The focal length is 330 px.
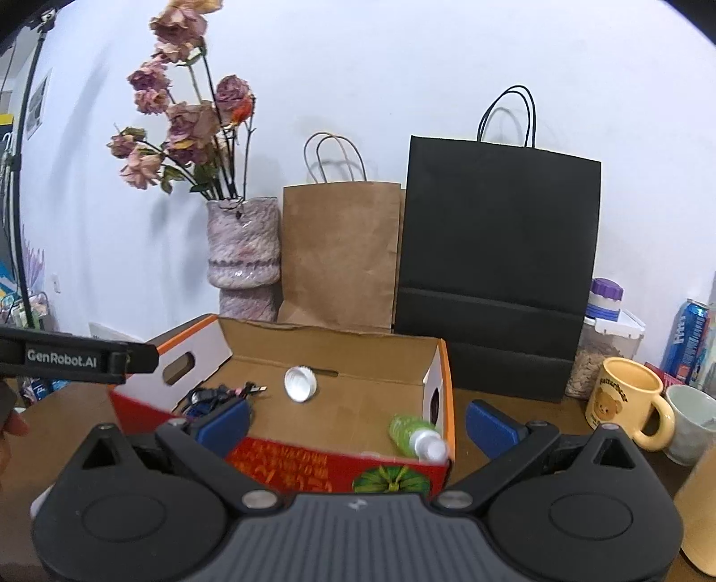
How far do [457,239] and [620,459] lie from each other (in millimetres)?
362

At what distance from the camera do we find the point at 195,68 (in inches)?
20.87

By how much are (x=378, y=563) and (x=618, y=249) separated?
57.4 cm

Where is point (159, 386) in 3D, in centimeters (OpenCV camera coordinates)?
(-23.5, 7.3, 33.5)

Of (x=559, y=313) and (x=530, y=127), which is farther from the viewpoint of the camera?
(x=530, y=127)

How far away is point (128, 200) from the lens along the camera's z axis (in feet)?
2.371

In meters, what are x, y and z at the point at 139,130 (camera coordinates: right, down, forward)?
(-0.433, -0.381, 0.465)

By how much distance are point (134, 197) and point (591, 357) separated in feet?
3.512

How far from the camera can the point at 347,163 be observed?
0.515 m

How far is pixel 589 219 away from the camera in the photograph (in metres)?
0.320

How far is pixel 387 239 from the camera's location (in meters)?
0.477

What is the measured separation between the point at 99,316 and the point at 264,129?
94.8 centimetres

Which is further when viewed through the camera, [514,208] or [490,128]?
[490,128]

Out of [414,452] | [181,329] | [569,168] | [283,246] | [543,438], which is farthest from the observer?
[181,329]

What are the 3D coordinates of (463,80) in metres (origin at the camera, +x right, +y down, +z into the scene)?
(0.165, -0.384, 0.404)

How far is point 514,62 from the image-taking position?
36.3 centimetres

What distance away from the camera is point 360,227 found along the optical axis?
0.479 metres

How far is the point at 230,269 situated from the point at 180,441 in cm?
47.8

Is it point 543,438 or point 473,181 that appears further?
point 473,181

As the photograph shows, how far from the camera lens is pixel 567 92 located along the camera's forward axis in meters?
0.351

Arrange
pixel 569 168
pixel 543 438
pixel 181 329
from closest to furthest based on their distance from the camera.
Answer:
1. pixel 543 438
2. pixel 569 168
3. pixel 181 329

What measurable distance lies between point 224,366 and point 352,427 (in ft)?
0.732

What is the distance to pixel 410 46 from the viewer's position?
1.334 feet
